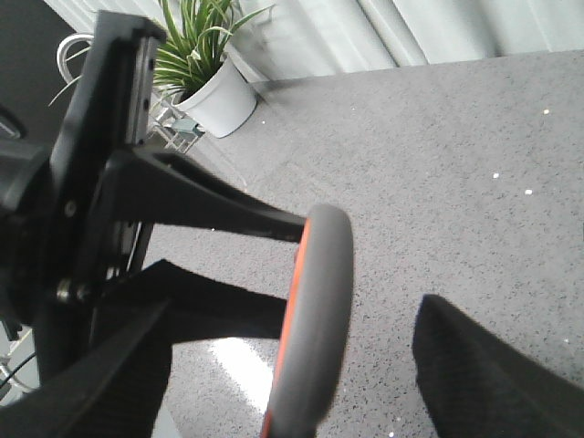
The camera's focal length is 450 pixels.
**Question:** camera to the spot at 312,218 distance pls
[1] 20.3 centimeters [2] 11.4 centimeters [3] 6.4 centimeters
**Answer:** 2

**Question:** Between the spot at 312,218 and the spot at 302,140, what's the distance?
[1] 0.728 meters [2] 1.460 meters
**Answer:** 1

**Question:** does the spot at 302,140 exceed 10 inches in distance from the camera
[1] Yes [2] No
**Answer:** 1

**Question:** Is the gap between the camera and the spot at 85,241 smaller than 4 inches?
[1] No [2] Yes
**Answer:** 1

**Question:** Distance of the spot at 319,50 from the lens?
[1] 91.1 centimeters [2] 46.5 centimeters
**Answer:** 1

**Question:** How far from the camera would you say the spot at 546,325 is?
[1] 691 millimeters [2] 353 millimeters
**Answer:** 2

